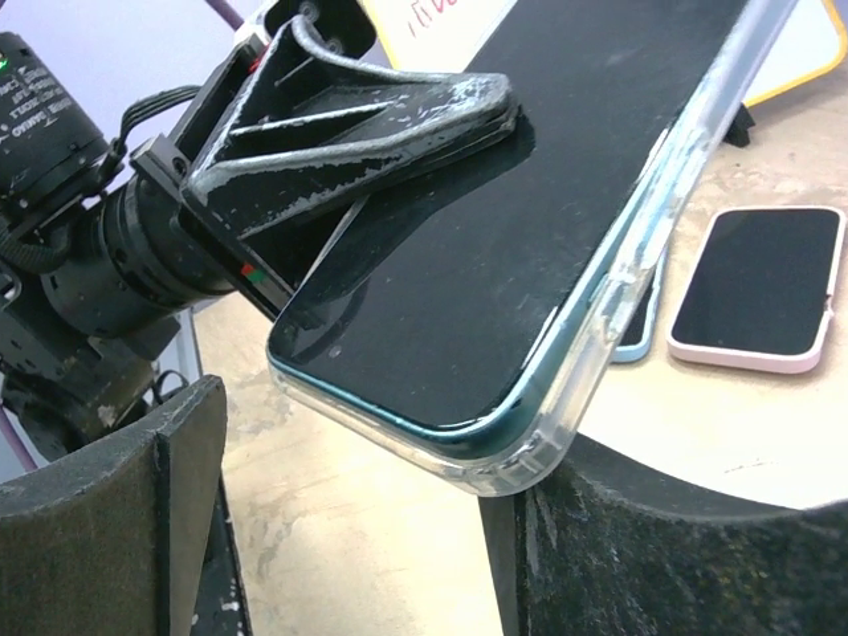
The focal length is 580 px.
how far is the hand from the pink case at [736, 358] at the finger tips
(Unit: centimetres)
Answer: Estimated at 27.7 cm.
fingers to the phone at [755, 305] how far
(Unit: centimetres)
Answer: 31.1 cm in a straight line.
